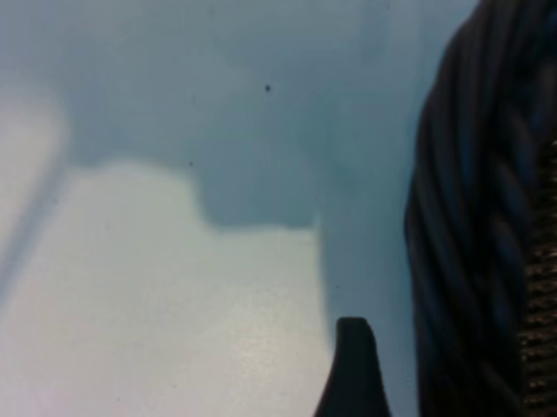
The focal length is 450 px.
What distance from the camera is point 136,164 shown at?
14.9 centimetres

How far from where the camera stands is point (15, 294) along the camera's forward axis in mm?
154

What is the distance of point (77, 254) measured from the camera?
0.153m

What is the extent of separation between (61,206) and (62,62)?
0.046 m

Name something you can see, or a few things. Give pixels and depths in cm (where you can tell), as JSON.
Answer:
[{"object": "white desk", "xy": [174, 287], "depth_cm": 15.8}, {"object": "basket", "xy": [473, 226]}]

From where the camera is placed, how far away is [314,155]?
0.502ft

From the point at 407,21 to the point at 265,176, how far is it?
0.069m

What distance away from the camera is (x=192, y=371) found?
0.165 metres

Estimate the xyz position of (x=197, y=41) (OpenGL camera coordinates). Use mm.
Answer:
(-28, 50, -144)

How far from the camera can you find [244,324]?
16.3 cm

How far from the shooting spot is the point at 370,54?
0.148 meters

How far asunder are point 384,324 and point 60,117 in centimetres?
13.2

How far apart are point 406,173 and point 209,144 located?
0.224ft

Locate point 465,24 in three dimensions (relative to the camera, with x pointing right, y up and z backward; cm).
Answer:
(5.9, 5.7, -14.8)

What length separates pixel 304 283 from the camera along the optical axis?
0.162 m
